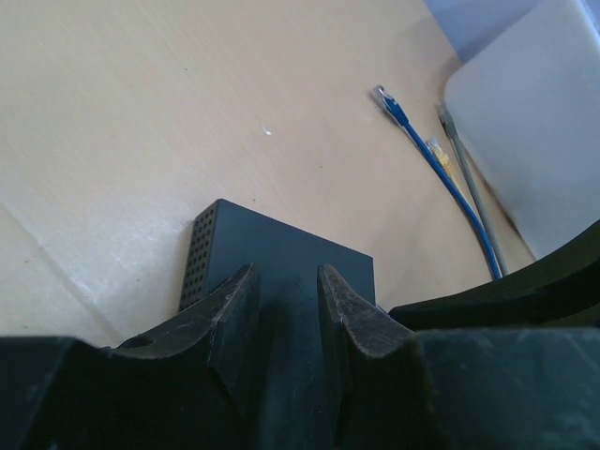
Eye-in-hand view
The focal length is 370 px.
Point [563, 110] sits 337 millimetres from the camera.
The Euclidean distance from point [132, 155] to point [288, 396] measures 124 millimetres.
The estimated depth of point [527, 71] from the camera is 348 millimetres.
Of point [288, 396] and point [132, 155], the one nearer the lens is point [288, 396].
From the camera, point [532, 87] is more distant than point [487, 296] by 168 millimetres.
The distance of point [563, 110] from point [209, 101] is about 326 millimetres.
